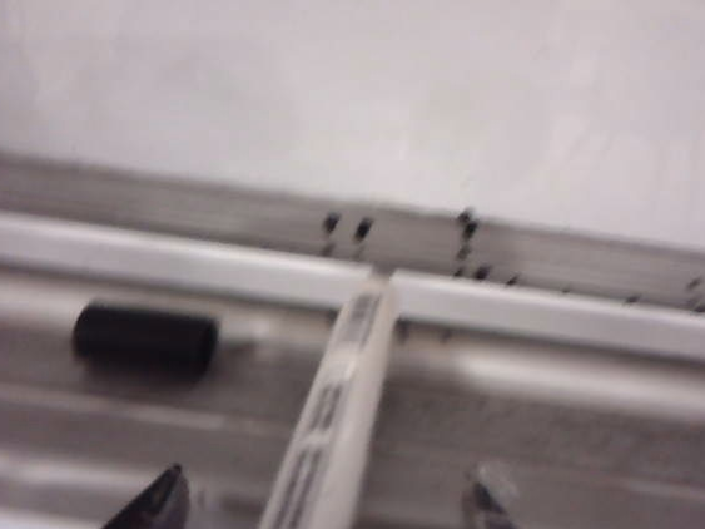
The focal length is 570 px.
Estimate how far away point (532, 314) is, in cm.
16.0
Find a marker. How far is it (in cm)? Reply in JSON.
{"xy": [333, 435], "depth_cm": 10.7}
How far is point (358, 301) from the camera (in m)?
0.156
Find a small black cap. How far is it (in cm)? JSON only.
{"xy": [145, 336], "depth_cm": 14.4}
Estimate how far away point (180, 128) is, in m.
0.148
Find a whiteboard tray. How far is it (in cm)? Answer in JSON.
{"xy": [620, 385], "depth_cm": 15.7}
